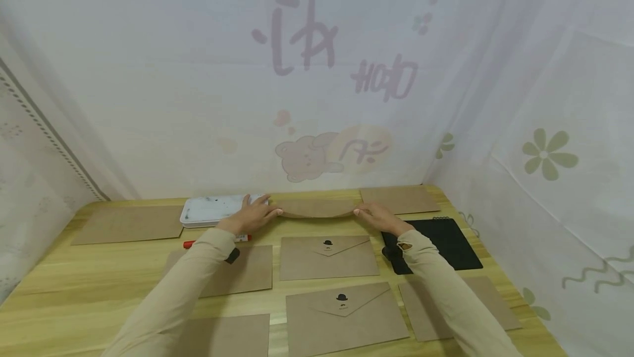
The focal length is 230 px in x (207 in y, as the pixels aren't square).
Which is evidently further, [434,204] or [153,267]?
[434,204]

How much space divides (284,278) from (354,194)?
332 mm

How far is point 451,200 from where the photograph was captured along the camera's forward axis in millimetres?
702

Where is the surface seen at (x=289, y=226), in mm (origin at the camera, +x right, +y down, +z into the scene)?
(-86, 134, 584)

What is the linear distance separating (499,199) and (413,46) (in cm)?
41.4

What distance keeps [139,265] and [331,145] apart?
0.502 meters

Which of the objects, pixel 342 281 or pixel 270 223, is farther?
pixel 270 223

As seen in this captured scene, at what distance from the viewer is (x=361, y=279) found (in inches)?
19.75

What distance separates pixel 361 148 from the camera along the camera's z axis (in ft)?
2.002

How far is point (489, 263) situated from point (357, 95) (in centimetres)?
54.0

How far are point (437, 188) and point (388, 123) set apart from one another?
12.85 inches

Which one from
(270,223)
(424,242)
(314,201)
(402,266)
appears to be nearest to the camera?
(424,242)

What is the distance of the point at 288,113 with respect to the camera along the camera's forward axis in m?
0.483

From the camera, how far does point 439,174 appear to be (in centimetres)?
70.8

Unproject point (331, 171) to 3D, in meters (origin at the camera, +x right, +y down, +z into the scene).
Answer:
(0.023, -0.022, 0.657)

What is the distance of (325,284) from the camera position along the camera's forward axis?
487 mm

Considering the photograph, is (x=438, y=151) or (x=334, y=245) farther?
(x=438, y=151)

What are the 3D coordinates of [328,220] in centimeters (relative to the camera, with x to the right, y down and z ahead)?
(1.4, 12.2, 60.8)

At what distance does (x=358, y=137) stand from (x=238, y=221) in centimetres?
35.4

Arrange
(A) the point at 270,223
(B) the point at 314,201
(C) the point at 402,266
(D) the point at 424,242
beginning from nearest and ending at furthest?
(D) the point at 424,242
(C) the point at 402,266
(A) the point at 270,223
(B) the point at 314,201

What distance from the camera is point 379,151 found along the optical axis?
2.056ft

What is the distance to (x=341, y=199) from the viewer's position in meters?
0.672

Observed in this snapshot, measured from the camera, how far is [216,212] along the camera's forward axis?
56.9cm
